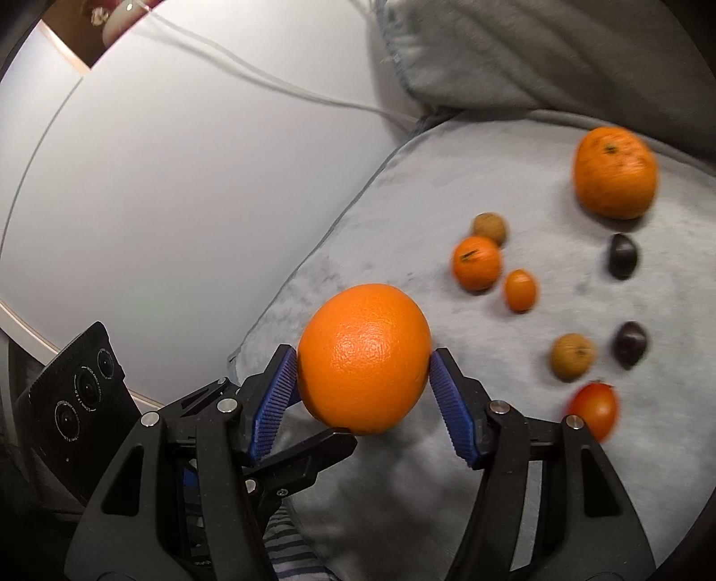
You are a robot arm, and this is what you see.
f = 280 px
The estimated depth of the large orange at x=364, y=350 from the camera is 0.106 metres.
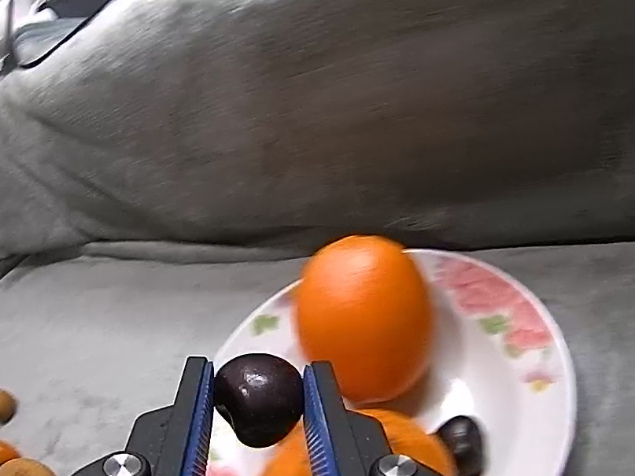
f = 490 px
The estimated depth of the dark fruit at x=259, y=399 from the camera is 0.117 metres.
